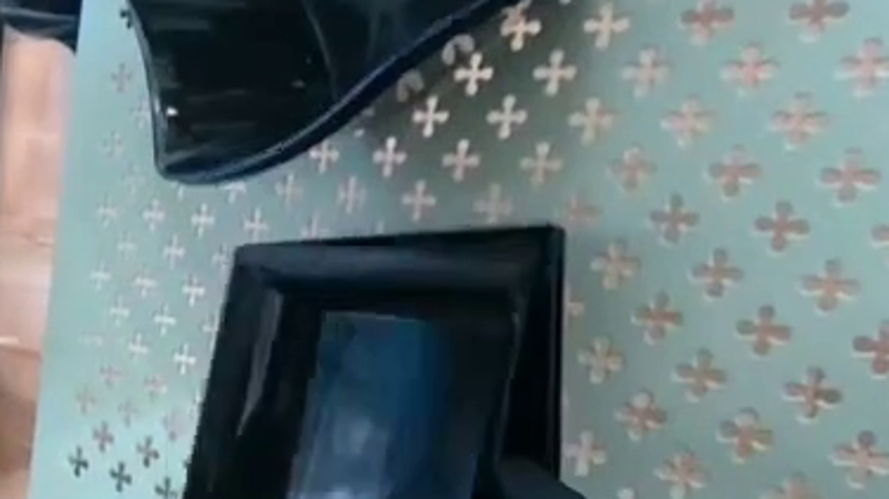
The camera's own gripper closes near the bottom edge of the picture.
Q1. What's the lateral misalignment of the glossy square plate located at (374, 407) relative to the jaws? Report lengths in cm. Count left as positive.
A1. 1.7

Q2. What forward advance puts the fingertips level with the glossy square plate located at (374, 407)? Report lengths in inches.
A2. 0.9

